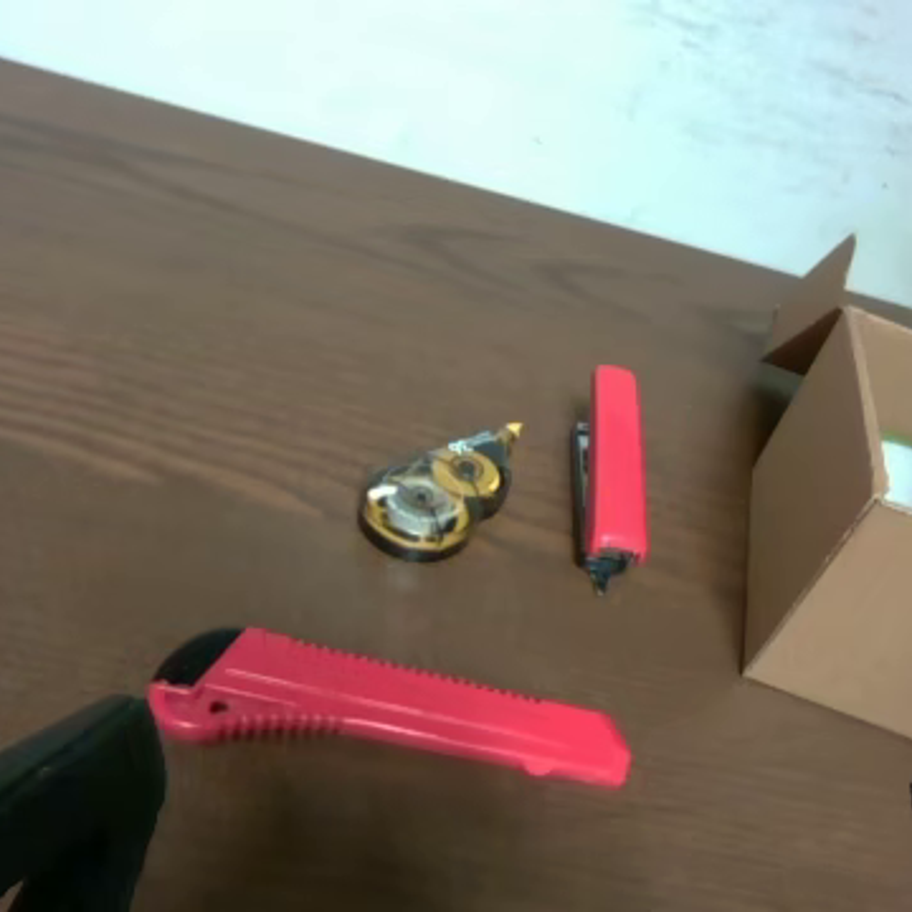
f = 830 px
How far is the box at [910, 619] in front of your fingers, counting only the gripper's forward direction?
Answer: ~152mm.
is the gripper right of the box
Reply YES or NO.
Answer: NO.
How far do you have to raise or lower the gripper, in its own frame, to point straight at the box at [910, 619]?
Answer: 97mm down.
